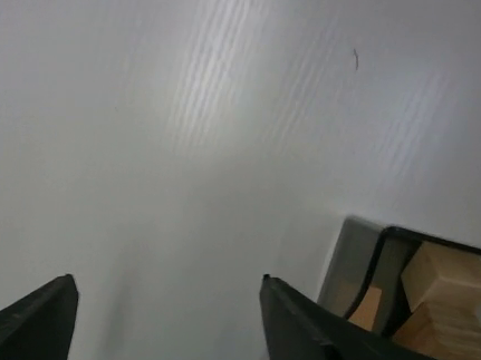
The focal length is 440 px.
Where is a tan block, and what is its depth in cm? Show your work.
Position in the image: (445, 275)
Edges: (446, 247), (446, 304)
Span in pixels = 304 - 247 = 57 px
Real span ≈ 3.1 cm
Distance from the camera = focal length × real span / span in pixels = 440 × 3.1 / 57 = 23.9 cm
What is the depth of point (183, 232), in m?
0.264
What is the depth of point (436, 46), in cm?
23.7
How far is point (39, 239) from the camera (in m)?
0.271
